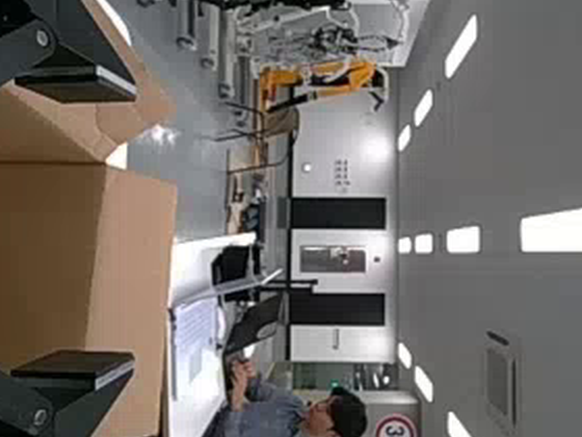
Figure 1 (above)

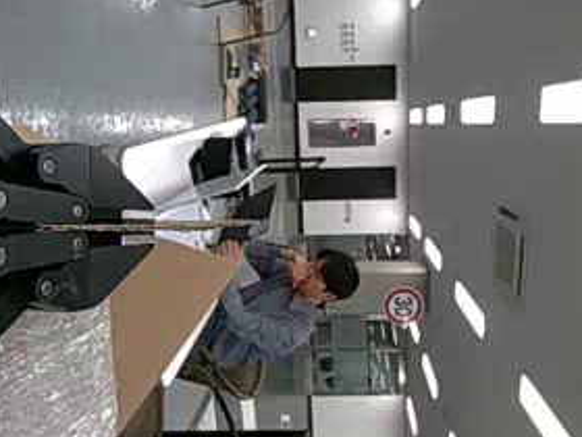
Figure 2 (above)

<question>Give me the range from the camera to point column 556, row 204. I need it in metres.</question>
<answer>Approximately 3.11 m</answer>
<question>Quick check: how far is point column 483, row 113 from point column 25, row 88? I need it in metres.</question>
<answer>Approximately 4.23 m</answer>
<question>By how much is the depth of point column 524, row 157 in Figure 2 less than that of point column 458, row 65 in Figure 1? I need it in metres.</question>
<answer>1.74 m</answer>
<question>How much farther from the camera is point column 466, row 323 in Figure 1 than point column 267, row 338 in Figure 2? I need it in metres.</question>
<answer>3.26 m</answer>
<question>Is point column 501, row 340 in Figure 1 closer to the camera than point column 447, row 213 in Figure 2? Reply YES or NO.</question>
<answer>YES</answer>
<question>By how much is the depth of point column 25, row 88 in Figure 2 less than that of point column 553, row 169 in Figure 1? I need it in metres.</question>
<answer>1.24 m</answer>
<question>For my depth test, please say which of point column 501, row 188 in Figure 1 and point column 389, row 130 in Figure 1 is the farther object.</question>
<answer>Point column 389, row 130 in Figure 1</answer>
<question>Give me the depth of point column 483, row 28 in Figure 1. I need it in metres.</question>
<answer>Approximately 4.56 m</answer>
